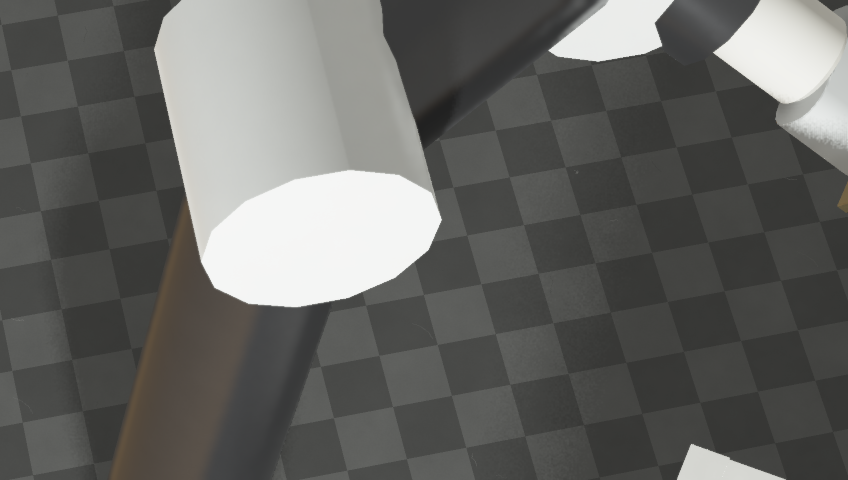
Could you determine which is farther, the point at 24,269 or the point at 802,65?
the point at 24,269

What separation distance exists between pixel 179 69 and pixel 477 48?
0.117 meters

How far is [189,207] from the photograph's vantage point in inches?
48.32

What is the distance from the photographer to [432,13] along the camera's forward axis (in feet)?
4.137

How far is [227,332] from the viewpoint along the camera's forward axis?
1.299 metres

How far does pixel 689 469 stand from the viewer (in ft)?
4.162

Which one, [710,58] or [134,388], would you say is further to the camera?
[710,58]

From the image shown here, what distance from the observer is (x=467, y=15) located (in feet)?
4.166

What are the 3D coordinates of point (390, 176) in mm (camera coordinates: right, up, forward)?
(-12, 23, 1195)

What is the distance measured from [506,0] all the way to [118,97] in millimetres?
632

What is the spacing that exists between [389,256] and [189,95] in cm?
9.6

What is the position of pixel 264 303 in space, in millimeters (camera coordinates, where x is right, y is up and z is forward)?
(-60, -24, 1250)

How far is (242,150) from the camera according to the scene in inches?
47.16

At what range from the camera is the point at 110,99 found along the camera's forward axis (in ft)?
6.175

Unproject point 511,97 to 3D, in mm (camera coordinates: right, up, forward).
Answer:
(50, 81, 1893)

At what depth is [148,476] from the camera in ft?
4.605

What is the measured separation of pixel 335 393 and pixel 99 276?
14.8cm

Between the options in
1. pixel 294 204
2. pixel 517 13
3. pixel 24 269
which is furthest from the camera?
pixel 24 269

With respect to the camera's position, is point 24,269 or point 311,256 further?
point 24,269

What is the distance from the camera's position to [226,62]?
1217 mm

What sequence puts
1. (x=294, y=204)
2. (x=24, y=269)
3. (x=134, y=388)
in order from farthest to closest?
(x=24, y=269), (x=134, y=388), (x=294, y=204)

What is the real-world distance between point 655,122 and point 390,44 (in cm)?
66.0

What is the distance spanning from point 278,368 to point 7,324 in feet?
1.657
